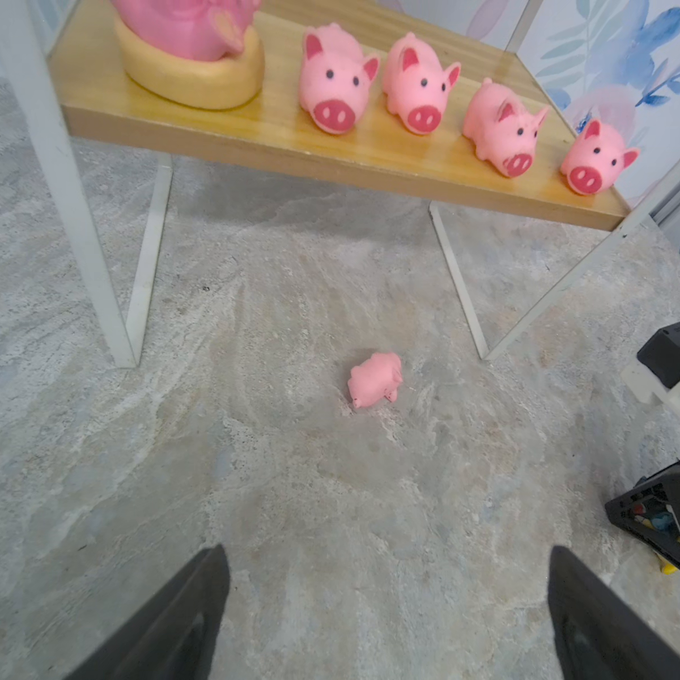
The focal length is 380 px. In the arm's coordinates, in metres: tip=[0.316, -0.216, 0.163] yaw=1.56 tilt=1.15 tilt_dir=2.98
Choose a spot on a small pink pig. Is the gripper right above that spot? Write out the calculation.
Small pink pig: pixel (417, 86)
Where the gripper would land: (299, 613)
Error right in the image ≈ 0.006 m
Error up in the image ≈ 0.185 m
Image right, in the arm's axes = (cos(yaw), sin(yaw)) = (cos(1.56), sin(1.56)) = (0.011, 1.000)
Image up, in the arm's axes = (-sin(yaw), cos(yaw)) = (-1.000, 0.011)
Move = error right × image right + error up × image up = 0.006 × (0.011, 1.000) + 0.185 × (-1.000, 0.011) = (-0.185, 0.008) m
Target = tip + move = (0.316, -0.216) + (-0.185, 0.008) = (0.131, -0.208) m
Distance to move = √((-0.185)² + 0.008²) = 0.185 m
Lined up (within 0.02 m)? 0.185 ≥ 0.02, so no
